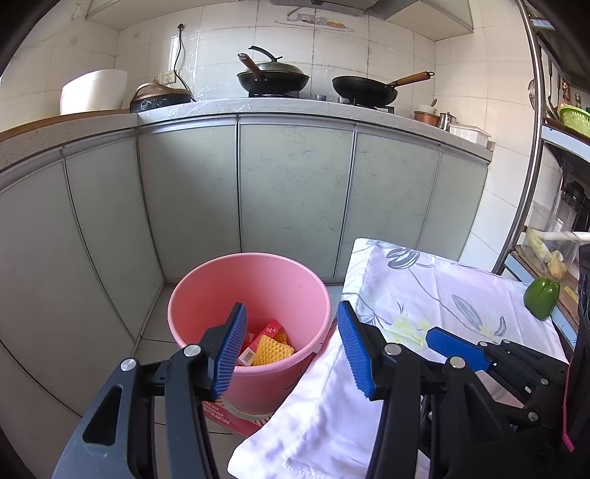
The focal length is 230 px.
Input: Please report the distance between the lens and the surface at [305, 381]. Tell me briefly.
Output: The surface at [305, 381] sits 211 mm from the camera.
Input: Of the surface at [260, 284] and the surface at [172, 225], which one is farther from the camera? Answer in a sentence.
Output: Of the surface at [172, 225] and the surface at [260, 284], the one sitting further away is the surface at [172, 225].
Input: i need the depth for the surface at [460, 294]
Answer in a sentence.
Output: In this image, the depth of the surface at [460, 294] is roughly 328 mm.
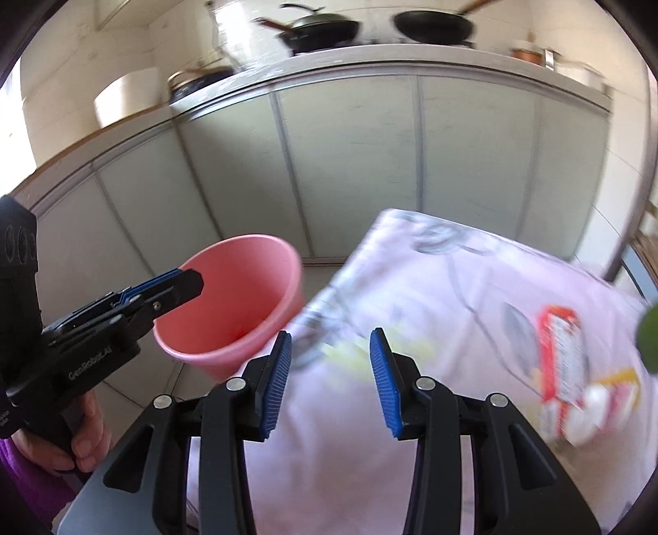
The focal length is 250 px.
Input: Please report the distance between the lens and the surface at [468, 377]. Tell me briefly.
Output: The surface at [468, 377] sits 185 mm from the camera.
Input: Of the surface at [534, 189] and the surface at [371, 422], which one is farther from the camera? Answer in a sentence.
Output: Of the surface at [371, 422] and the surface at [534, 189], the one sitting further away is the surface at [534, 189].
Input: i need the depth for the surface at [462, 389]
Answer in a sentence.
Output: In this image, the depth of the surface at [462, 389] is roughly 179 mm.
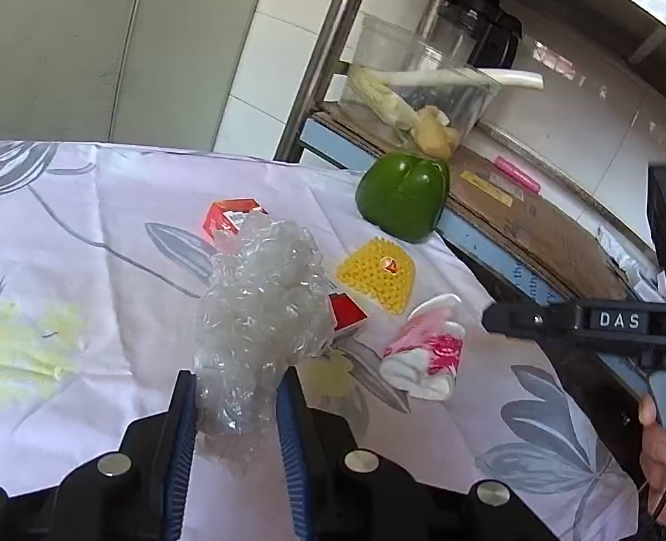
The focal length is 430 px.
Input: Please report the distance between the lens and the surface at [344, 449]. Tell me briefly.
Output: The surface at [344, 449] sits 91 mm from the camera.
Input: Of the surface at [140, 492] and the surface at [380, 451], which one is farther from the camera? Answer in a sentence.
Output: Of the surface at [380, 451] and the surface at [140, 492], the one sitting further away is the surface at [380, 451].
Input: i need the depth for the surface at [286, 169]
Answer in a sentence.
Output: In this image, the depth of the surface at [286, 169] is roughly 428 mm.
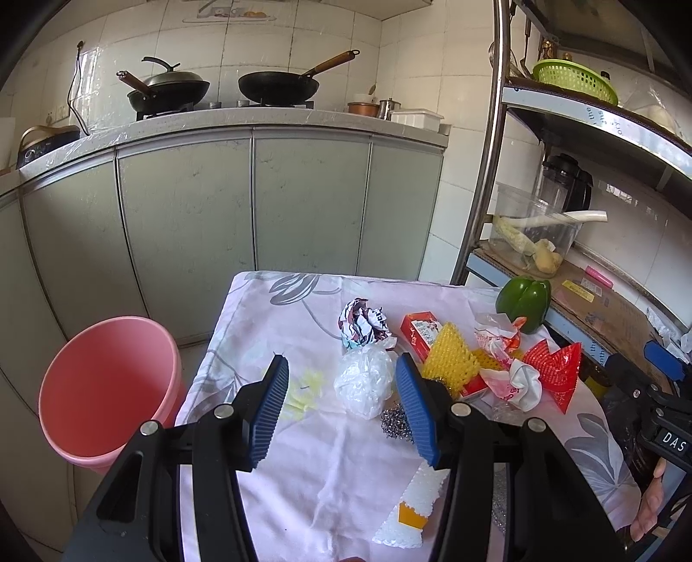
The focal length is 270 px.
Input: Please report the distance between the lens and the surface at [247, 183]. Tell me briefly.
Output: The surface at [247, 183] sits 677 mm from the camera.
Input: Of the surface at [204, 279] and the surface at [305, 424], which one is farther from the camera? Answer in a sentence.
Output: Of the surface at [305, 424] and the surface at [204, 279], the one sitting further away is the surface at [204, 279].
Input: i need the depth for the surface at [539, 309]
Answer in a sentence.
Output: In this image, the depth of the surface at [539, 309] is roughly 326 mm.
